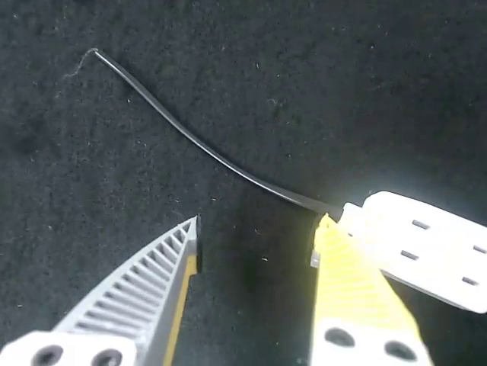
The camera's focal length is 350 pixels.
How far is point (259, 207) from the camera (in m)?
0.146
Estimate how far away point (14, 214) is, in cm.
15.3
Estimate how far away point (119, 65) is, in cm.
15.5
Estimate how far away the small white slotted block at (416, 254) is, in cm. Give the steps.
Real span ≈ 2.9 cm
Edge pixels: (405, 283), (436, 207)
Apparent span = sqrt((436 - 405)^2 + (283 - 207)^2) = 82 px
Depth = focal length * real span / apparent span = 350 * 2.9 / 82 = 12.4 cm
